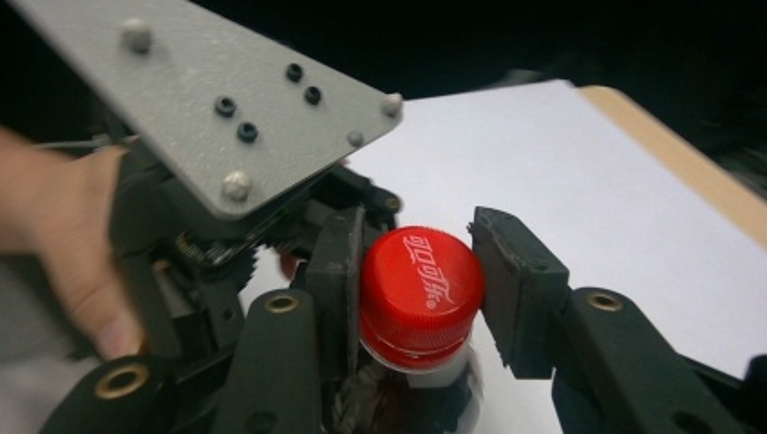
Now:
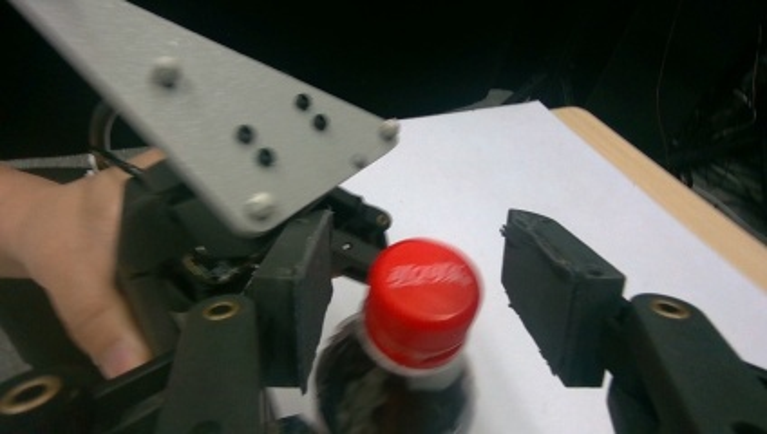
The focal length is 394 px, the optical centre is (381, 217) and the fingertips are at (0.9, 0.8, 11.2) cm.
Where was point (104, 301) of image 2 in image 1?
[101, 278]
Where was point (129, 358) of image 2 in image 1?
[124, 336]
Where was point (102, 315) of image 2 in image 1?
[99, 293]
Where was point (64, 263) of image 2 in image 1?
[64, 239]
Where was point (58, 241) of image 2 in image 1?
[59, 217]
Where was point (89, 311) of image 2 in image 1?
[87, 289]
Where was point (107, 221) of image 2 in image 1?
[102, 198]
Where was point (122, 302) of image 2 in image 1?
[117, 281]
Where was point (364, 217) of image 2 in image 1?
[373, 201]
